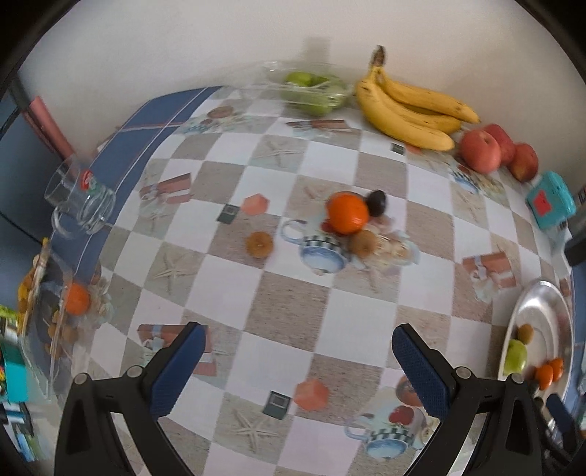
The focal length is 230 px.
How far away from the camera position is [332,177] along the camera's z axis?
254 mm

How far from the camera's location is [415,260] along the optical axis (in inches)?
8.38

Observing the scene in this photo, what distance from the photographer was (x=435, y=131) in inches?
9.65

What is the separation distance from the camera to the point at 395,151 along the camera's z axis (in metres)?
0.267

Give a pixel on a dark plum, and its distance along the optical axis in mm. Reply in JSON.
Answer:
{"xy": [376, 202], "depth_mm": 215}

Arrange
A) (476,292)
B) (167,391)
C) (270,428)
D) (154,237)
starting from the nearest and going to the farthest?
(167,391) < (270,428) < (476,292) < (154,237)

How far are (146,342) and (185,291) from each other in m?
0.077

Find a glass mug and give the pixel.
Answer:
[79, 200]

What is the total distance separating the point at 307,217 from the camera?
9.33 inches

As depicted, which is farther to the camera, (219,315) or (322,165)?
(322,165)

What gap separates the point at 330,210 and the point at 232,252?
10.8 cm

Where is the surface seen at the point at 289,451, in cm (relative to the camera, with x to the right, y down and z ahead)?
(-0.7, 17.8, 15.0)

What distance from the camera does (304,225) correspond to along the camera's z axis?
234 millimetres

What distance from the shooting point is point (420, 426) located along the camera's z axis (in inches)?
5.85

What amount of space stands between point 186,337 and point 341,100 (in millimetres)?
347

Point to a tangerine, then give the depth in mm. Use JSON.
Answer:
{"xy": [347, 213], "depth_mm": 202}

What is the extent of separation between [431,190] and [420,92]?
0.173m

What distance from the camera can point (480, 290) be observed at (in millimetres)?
194

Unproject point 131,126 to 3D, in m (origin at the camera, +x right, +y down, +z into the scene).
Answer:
(-0.400, -0.317, 0.364)

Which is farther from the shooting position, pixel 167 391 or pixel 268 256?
pixel 268 256
